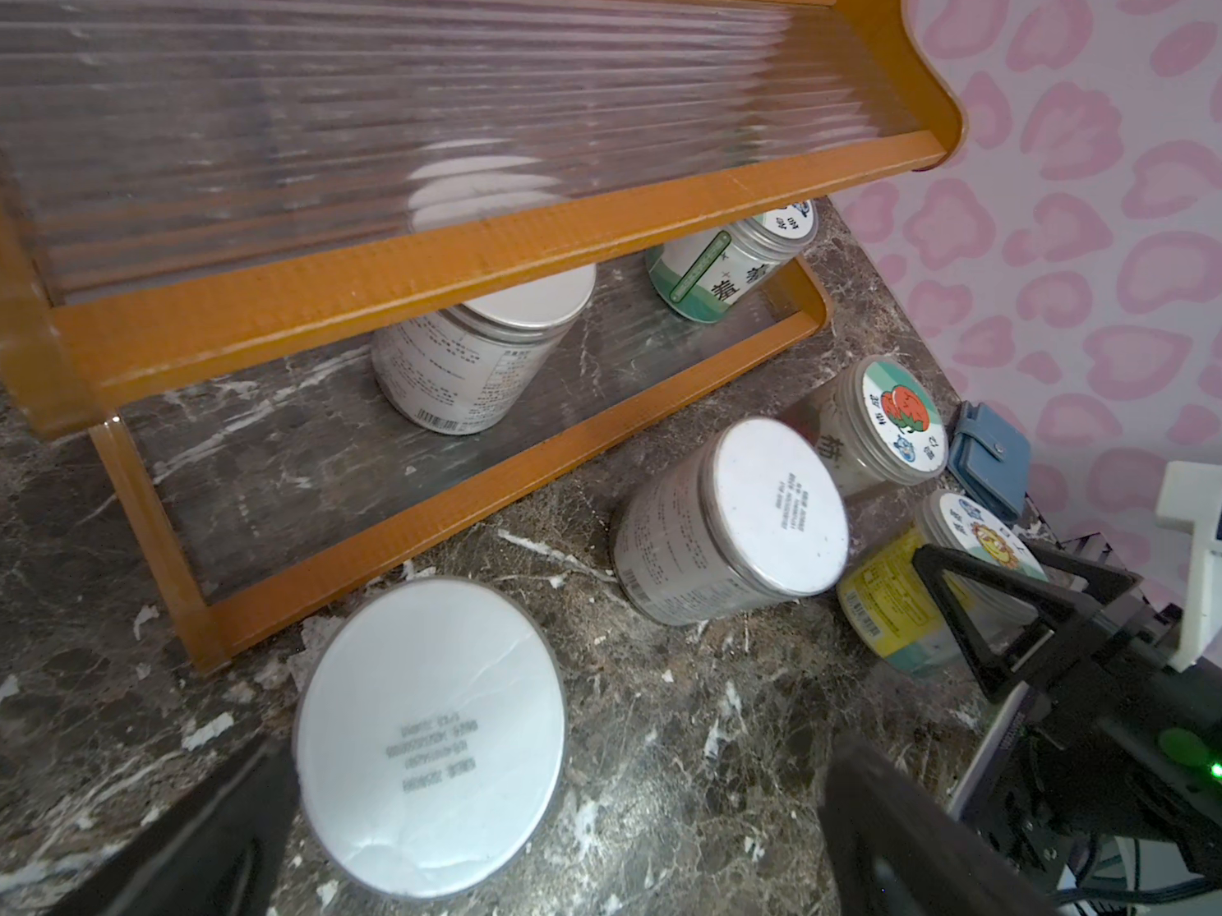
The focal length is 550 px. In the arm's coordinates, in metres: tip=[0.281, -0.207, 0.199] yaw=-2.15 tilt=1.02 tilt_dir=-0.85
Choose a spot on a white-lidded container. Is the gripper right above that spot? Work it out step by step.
White-lidded container: at (433, 711)
Where the gripper would land: (440, 766)
Error right in the image ~ -0.003 m
Error up in the image ~ 0.014 m
Image right, in the arm's axes = (cos(yaw), sin(yaw)) = (cos(-2.15), sin(-2.15)) = (-0.547, -0.837)
Image up, in the arm's axes = (-sin(yaw), cos(yaw)) = (0.837, -0.547)
Move = error right * image right + error up * image up = -0.003 * (-0.547, -0.837) + 0.014 * (0.837, -0.547) = (0.013, -0.005) m
New position = tip + move = (0.281, -0.207) + (0.013, -0.005) = (0.294, -0.212) m
Length of the move = sqrt(0.013**2 + (-0.005)**2) = 0.014 m
Lined up (within 0.02 m)? 0.014 < 0.02, so yes
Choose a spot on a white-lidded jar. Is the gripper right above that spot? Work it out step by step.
White-lidded jar: at (729, 540)
Where the gripper would land: (440, 766)
Error right in the image ~ 0.124 m
Error up in the image ~ 0.085 m
Image right, in the arm's axes = (cos(yaw), sin(yaw)) = (cos(-2.15), sin(-2.15)) = (-0.547, -0.837)
Image up, in the arm's axes = (-sin(yaw), cos(yaw)) = (0.837, -0.547)
Move = error right * image right + error up * image up = 0.124 * (-0.547, -0.837) + 0.085 * (0.837, -0.547) = (0.003, -0.150) m
New position = tip + move = (0.281, -0.207) + (0.003, -0.150) = (0.284, -0.357) m
Length of the move = sqrt(0.003**2 + (-0.150)**2) = 0.150 m
Lined up (within 0.02 m)? 0.150 >= 0.02, so no
